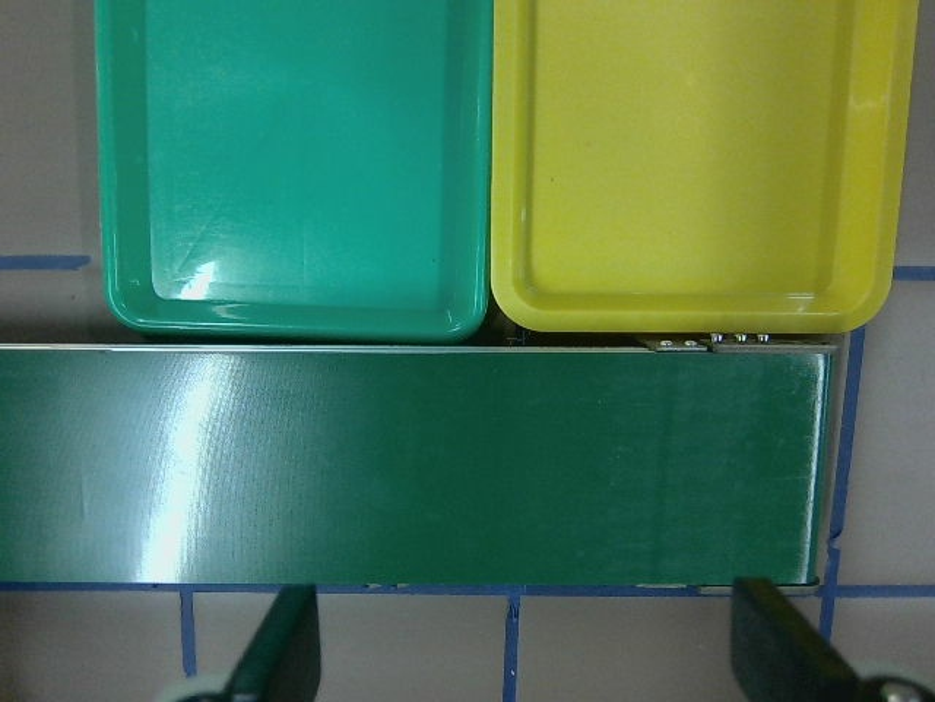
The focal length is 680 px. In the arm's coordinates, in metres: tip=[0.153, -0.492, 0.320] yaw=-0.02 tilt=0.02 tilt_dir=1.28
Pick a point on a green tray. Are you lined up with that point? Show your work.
Green tray: pixel (297, 145)
Spot straight below the gripper: (489, 408)
Error right in the picture ≈ -0.123 m
Error up in the picture ≈ 0.171 m
Picture right, in the arm's axes = (cos(yaw), sin(yaw)) = (cos(-0.02), sin(-0.02)) = (1.000, -0.020)
Picture up, in the arm's axes = (-sin(yaw), cos(yaw)) = (0.020, 1.000)
Move = error right * picture right + error up * picture up = -0.123 * (1.000, -0.020) + 0.171 * (0.020, 1.000) = (-0.120, 0.173) m
New position = tip + move = (0.153, -0.492) + (-0.120, 0.173) = (0.033, -0.319) m
Length of the move = sqrt((-0.120)^2 + 0.173^2) = 0.211 m
Lined up (within 0.02 m)? 0.211 >= 0.02, so no
